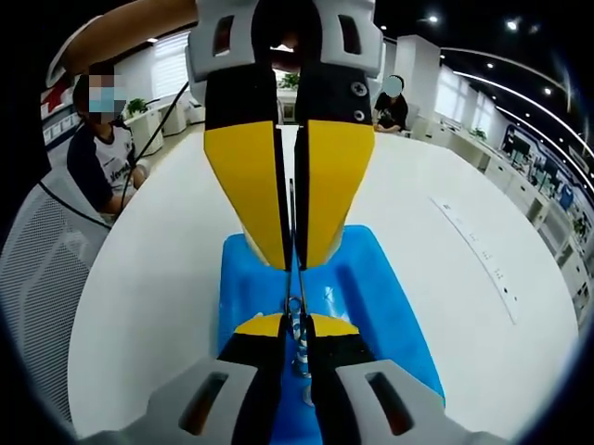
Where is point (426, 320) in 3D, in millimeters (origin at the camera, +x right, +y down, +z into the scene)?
(125, 92, 147)

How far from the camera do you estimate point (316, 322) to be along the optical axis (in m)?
0.093

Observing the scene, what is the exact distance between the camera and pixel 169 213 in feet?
0.788

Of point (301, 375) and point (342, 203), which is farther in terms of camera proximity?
point (301, 375)

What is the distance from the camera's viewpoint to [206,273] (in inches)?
6.96

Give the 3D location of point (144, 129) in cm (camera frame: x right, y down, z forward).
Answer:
(-242.0, -152.4, 206.3)

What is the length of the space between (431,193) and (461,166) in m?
0.453

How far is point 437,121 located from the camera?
2244 mm

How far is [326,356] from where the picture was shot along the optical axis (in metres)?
0.064

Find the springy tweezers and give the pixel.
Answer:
(292, 290)

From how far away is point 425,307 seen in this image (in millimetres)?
158

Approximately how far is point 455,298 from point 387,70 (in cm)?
462.0

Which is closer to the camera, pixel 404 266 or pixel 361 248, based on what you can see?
pixel 361 248

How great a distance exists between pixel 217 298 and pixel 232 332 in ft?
0.223

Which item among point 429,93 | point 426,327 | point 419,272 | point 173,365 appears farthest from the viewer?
point 429,93

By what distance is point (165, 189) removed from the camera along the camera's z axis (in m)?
0.288

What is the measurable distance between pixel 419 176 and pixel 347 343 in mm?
442

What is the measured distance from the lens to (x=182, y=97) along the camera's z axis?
296.8 centimetres
